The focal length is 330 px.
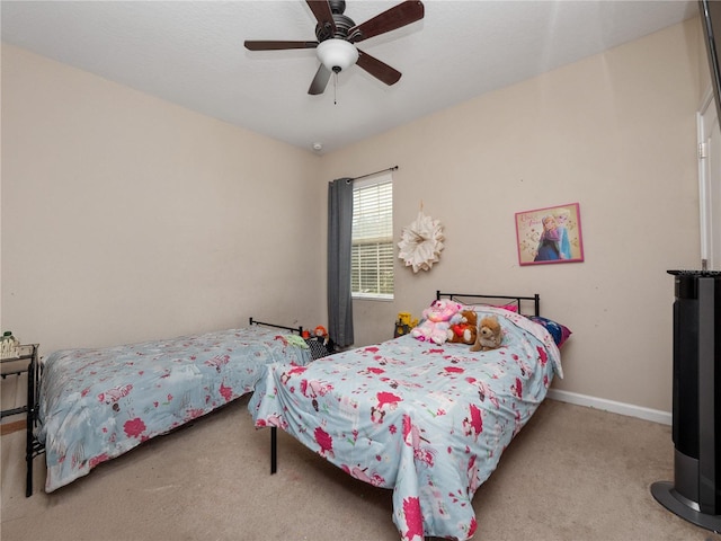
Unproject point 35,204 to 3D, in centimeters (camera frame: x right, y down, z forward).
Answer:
(-244, -49, 247)

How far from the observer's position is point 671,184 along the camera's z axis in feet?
7.44

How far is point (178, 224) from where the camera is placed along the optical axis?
3.23 meters

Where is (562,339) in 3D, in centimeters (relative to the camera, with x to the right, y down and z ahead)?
(158, 54, 257)

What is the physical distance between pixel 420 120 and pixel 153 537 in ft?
12.7

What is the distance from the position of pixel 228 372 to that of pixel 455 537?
184 cm

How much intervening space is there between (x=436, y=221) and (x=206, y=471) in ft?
9.24

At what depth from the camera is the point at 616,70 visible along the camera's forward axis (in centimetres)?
248

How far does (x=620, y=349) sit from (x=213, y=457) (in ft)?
9.72

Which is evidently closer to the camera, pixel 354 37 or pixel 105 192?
pixel 354 37

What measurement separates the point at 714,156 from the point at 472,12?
5.64 ft

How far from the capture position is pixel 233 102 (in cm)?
318

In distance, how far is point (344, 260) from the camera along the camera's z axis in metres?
4.19

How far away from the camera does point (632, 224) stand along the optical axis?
2416 millimetres

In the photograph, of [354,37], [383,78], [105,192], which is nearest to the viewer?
[354,37]

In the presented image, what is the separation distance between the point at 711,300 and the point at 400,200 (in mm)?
2734

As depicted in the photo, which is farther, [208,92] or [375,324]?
[375,324]

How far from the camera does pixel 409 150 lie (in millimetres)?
3693

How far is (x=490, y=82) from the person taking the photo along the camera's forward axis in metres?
2.95

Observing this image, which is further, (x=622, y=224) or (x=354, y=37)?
(x=622, y=224)

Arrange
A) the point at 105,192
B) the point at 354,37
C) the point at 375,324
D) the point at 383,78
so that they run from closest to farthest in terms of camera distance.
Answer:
the point at 354,37
the point at 383,78
the point at 105,192
the point at 375,324

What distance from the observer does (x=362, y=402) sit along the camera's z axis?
1.43 meters

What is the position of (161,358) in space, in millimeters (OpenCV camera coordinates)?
(-1417, 630, 2342)
